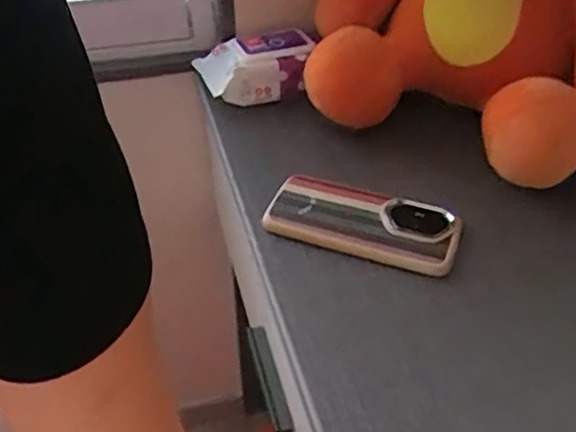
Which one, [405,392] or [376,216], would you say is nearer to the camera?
[405,392]

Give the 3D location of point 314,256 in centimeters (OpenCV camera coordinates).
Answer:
(2.2, 3.4, 51.3)

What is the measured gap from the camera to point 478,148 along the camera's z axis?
1.851 feet

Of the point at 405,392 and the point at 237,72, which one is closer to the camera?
the point at 405,392

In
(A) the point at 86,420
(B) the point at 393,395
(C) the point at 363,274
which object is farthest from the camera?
(C) the point at 363,274

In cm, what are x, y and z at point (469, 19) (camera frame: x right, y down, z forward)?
(14.2, -15.3, 48.0)

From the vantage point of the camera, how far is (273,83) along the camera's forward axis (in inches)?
24.39

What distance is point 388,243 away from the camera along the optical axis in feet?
1.654

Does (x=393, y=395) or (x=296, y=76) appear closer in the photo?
(x=393, y=395)

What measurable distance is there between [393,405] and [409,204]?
17.4 cm

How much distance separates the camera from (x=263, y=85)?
0.618 meters

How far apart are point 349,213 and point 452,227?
3.38 inches

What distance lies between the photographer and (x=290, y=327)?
0.461 meters

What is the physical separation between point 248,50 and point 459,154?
0.766ft

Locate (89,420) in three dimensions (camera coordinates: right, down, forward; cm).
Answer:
(-7.8, 8.1, 24.3)

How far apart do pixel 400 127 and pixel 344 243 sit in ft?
0.616

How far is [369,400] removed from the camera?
0.432 meters

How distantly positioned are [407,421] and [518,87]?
0.917ft

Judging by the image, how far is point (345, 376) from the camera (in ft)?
1.458

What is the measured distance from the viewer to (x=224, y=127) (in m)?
0.600

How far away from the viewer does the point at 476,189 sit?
1.927ft

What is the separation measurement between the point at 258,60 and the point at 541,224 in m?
0.309

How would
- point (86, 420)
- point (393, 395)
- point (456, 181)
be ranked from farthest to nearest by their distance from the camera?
point (456, 181), point (393, 395), point (86, 420)
